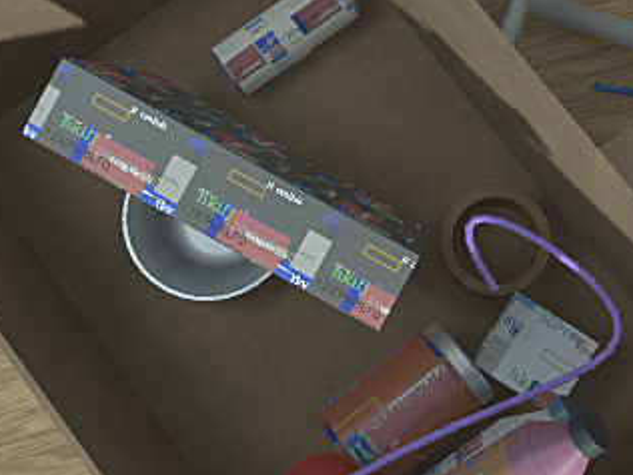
What's the depth to the box @ column 533, row 349? About 82.3 centimeters from the camera.
Is the can @ column 285, row 33 more than 39 centimeters from where the picture was taken? Answer yes or no. yes
Depth estimate for point column 109, row 233, please. Roughly 94.3 centimeters from the viewpoint.
So how far away from us is point column 267, row 133 in this picture? It's about 94.1 centimeters away.
